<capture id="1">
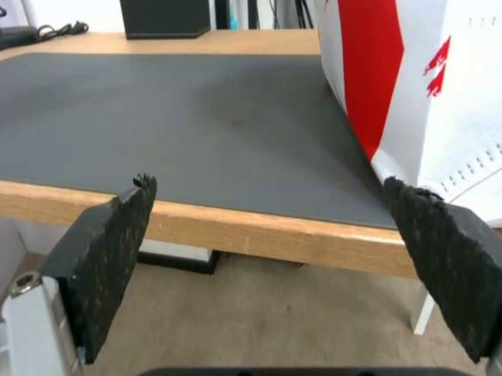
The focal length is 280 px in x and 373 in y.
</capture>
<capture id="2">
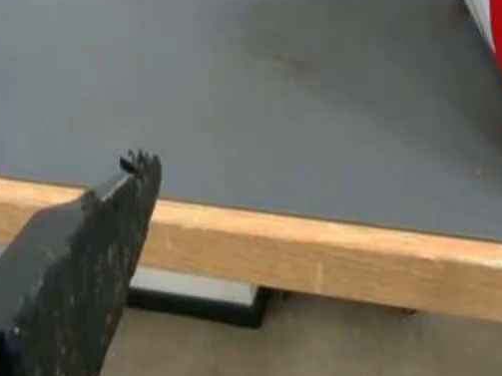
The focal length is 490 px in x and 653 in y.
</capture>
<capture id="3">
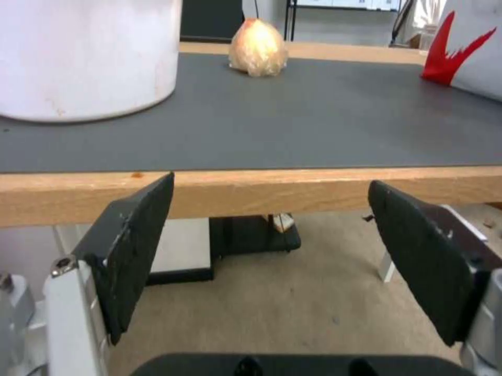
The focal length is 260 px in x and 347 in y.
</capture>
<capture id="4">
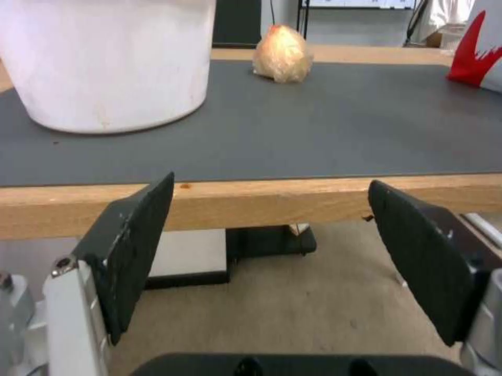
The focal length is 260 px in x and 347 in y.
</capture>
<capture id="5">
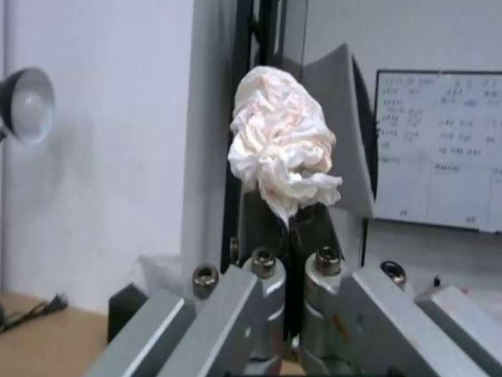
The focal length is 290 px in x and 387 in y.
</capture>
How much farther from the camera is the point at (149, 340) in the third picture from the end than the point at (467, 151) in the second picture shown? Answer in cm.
68.9 centimetres.
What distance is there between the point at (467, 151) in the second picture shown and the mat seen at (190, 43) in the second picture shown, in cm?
23.3 centimetres.
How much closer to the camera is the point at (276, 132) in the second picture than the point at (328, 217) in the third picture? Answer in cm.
127.1 centimetres.
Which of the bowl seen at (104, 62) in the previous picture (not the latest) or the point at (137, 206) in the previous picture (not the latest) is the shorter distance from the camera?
The point at (137, 206) in the previous picture (not the latest).
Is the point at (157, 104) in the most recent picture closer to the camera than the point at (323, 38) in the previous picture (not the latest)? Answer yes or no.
Yes.
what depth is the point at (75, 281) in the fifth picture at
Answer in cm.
79.2 centimetres.
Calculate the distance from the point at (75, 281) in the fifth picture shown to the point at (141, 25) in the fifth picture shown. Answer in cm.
53.8 centimetres.
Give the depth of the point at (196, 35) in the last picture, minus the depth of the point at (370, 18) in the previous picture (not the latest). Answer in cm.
-219.7 centimetres.
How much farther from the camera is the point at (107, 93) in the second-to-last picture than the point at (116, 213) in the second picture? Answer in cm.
11.3 centimetres.
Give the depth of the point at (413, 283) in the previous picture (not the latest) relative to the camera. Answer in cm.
9.8 centimetres.
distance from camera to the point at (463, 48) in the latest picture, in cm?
248.7 centimetres.
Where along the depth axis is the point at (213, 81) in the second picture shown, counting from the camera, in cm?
34.3 centimetres.
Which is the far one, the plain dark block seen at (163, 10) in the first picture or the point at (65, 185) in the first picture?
The plain dark block seen at (163, 10) in the first picture.
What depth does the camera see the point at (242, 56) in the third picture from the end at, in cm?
39.1 centimetres.
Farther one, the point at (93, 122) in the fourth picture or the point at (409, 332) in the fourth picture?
The point at (409, 332) in the fourth picture.
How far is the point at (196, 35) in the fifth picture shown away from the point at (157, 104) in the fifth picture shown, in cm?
15.6 centimetres.
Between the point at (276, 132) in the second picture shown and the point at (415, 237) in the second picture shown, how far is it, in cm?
10.5 centimetres.
